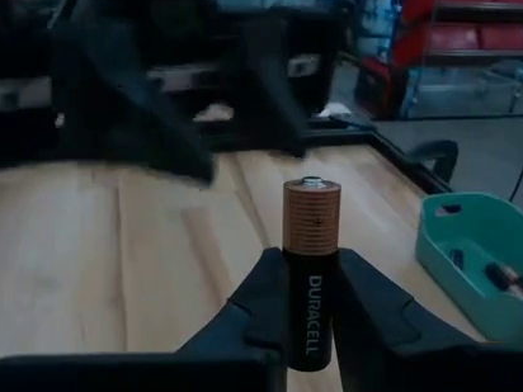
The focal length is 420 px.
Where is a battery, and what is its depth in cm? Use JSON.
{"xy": [311, 270], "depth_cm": 9.6}
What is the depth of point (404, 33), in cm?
319.0
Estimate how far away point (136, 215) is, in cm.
44.3
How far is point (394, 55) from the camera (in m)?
3.267
